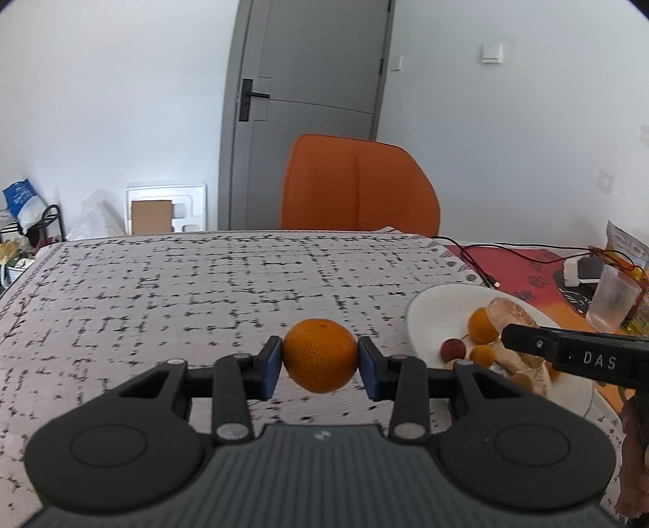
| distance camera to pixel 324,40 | 128.5 cm |
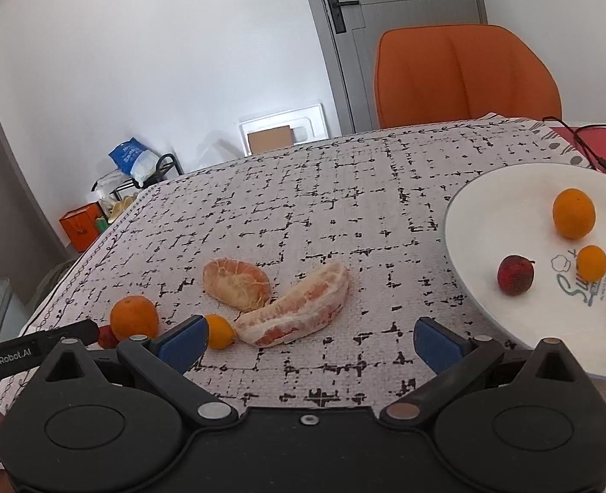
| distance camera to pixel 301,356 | 18.7 cm |
